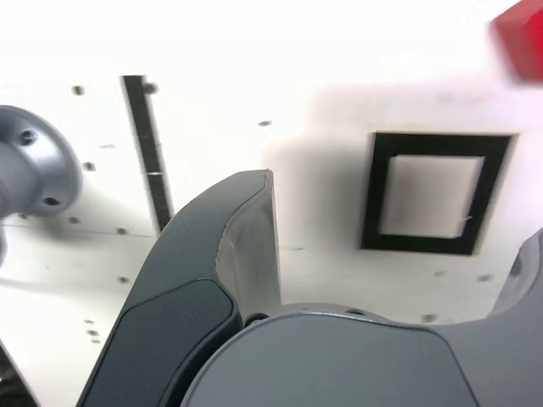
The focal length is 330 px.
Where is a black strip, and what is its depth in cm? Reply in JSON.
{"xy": [389, 144], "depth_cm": 24.5}
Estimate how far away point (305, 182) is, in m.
0.270
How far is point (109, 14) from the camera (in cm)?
23.2
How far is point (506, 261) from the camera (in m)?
0.277
